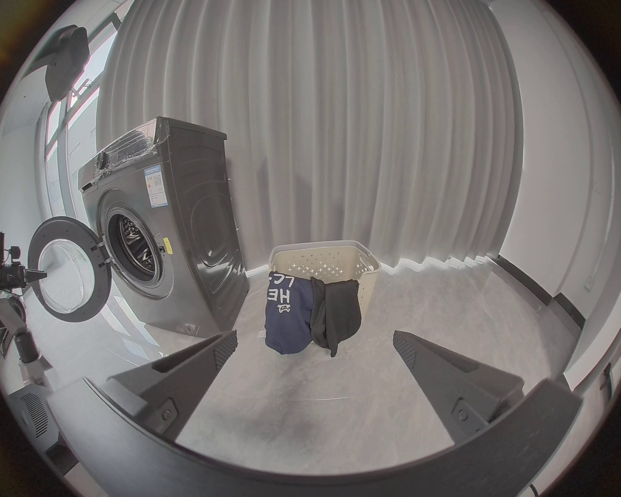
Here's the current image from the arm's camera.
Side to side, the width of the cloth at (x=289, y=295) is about 13.8 cm.
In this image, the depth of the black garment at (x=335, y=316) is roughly 50.7 cm.
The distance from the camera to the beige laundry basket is 76.9 cm.
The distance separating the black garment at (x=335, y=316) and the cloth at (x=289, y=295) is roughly 16.7 cm.
